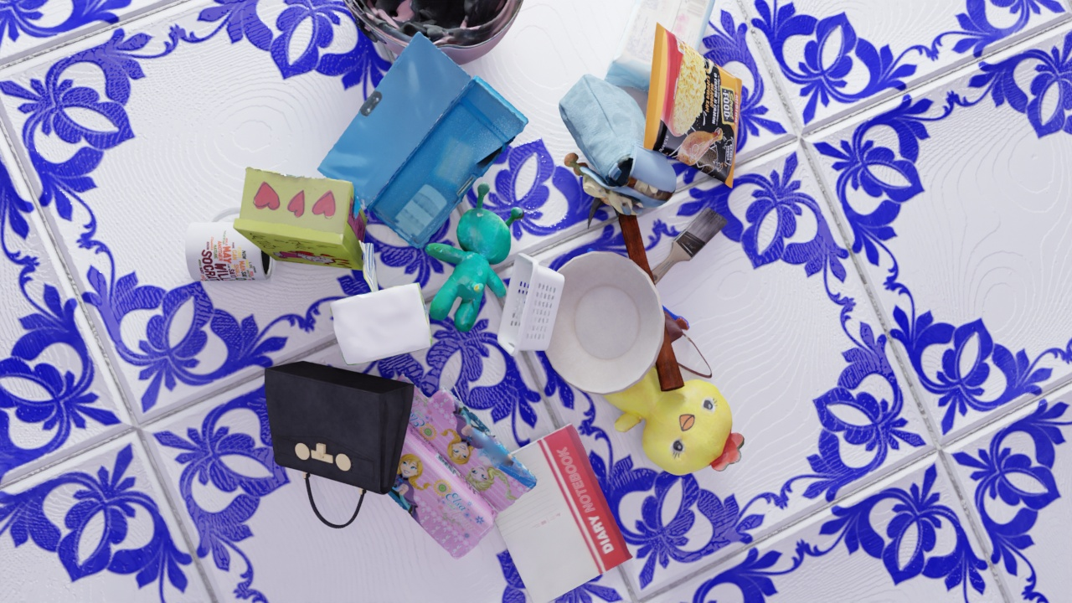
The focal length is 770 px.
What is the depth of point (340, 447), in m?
0.93
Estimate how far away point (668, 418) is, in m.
0.99
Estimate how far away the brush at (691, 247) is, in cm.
109.0
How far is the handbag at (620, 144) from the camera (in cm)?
102.0
